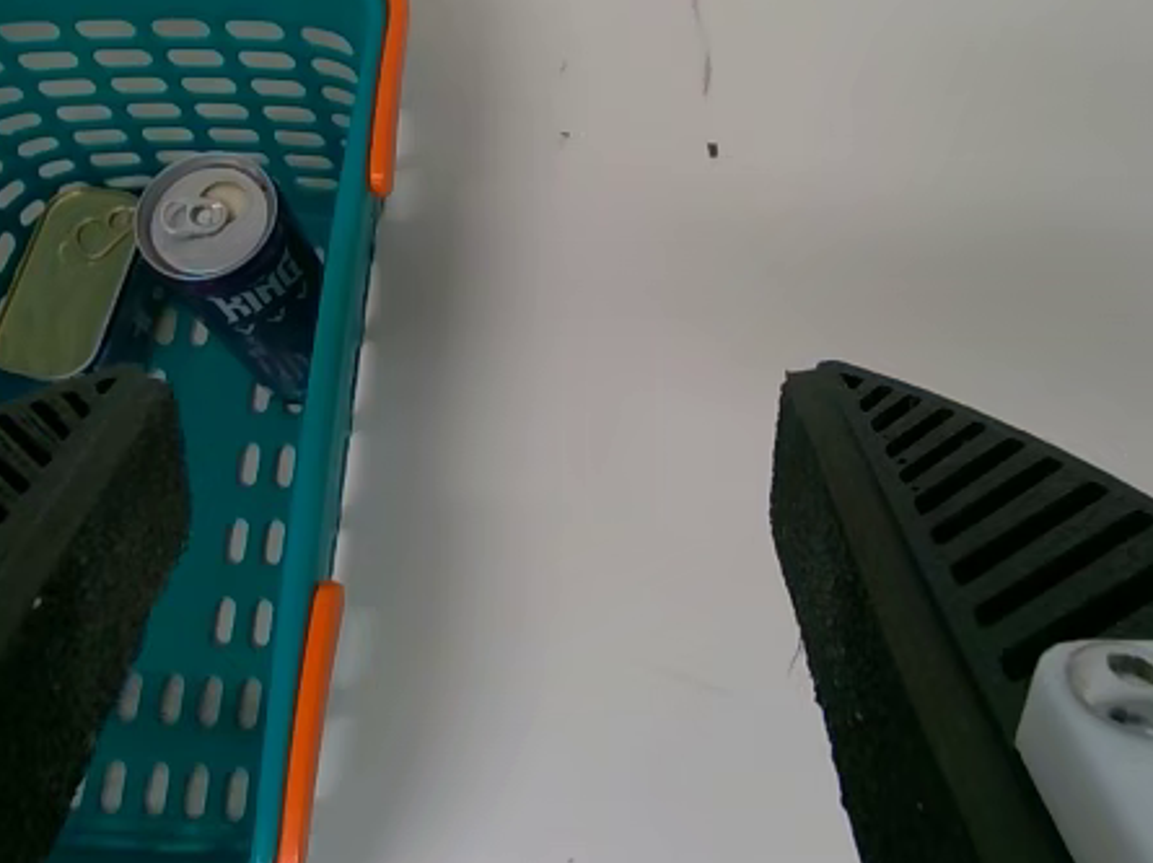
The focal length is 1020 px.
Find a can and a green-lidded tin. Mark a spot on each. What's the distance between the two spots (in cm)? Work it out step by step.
Can: pixel (221, 237), depth ≈ 37.5 cm
Green-lidded tin: pixel (76, 314), depth ≈ 48.2 cm
Offset in the image plane ≈ 10.9 cm
Depth offset = 48.2 − 37.5 = 10.7 cm
Total distance = √(offset in the image plane² + depth offset²) = √(10.9² + 10.7²) = 15.3 cm
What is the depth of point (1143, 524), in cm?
8.4
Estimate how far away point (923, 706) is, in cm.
7.3
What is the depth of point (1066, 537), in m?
0.084
